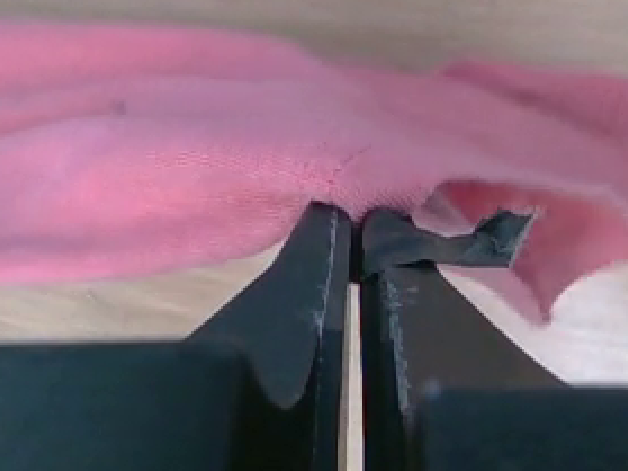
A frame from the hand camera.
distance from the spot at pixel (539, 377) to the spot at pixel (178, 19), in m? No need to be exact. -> Roughly 0.49m
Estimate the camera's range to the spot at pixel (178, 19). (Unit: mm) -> Roughly 536mm
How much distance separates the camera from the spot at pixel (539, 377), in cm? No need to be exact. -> Roughly 8cm
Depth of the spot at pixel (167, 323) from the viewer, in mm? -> Roughly 538mm
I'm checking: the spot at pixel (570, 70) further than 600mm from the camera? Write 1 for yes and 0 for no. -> 0
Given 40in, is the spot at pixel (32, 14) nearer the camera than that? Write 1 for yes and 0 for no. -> 1
